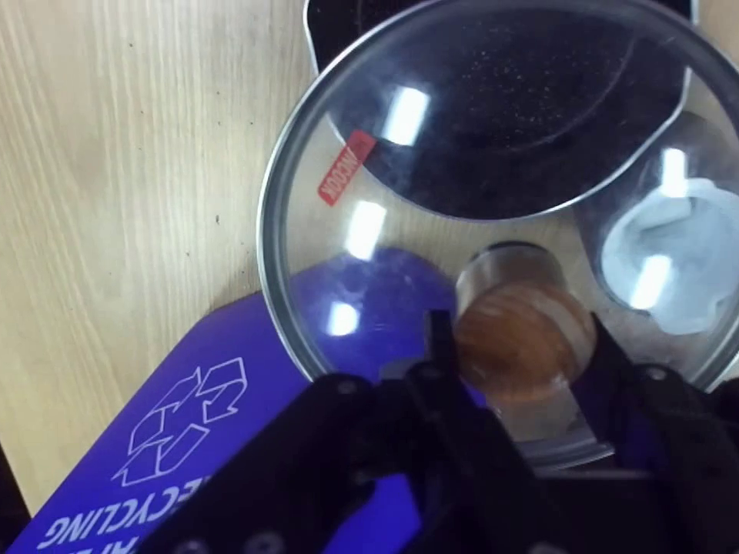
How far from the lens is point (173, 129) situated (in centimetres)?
39.1

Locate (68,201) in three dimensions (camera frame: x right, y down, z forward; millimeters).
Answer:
(-227, -57, 447)

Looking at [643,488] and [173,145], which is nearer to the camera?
[643,488]

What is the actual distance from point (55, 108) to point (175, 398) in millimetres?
219

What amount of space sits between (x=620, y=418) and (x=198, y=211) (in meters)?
0.358

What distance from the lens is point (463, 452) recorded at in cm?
9.1

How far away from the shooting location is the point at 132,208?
1.437 ft

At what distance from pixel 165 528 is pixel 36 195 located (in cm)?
43.9

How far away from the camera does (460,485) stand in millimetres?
85

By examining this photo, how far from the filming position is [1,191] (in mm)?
456

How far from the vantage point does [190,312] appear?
1.607 ft

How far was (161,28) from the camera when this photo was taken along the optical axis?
1.156ft

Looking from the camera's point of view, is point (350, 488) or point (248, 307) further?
point (248, 307)

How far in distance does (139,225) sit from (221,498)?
1.296 feet

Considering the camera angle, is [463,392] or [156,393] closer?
[463,392]

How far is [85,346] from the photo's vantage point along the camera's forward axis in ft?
1.799

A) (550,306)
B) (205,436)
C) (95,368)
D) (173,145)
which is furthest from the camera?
(95,368)

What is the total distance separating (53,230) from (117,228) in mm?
57

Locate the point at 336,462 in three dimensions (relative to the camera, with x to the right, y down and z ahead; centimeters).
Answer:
(-0.6, 3.6, 11.1)

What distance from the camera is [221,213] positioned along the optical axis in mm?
423

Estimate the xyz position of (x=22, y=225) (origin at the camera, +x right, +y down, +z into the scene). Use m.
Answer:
(-0.274, -0.041, 0.472)

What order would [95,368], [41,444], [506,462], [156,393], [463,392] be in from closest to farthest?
1. [506,462]
2. [463,392]
3. [156,393]
4. [95,368]
5. [41,444]

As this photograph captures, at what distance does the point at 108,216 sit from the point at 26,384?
0.265m
